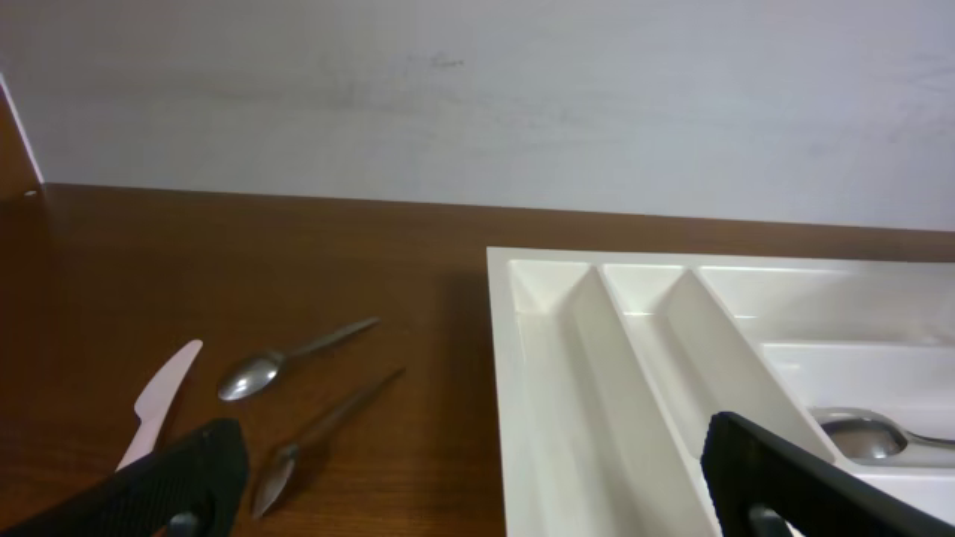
Question: If you read the photo like a line of Hebrew text, does the tray at 708,322 come before or after the middle?
Answer: before

Question: If this photo were flipped horizontally, would the knife at 154,402 appear on the right or left side of the gripper?
Answer: right

Question: If this photo were cut into a left photo and a right photo, which one, right or left, would the knife at 154,402 mostly fit into?
Answer: left

Question: Where would the tray at 708,322 land, top or bottom, once the image is given a quarter-turn clockwise?
Answer: bottom

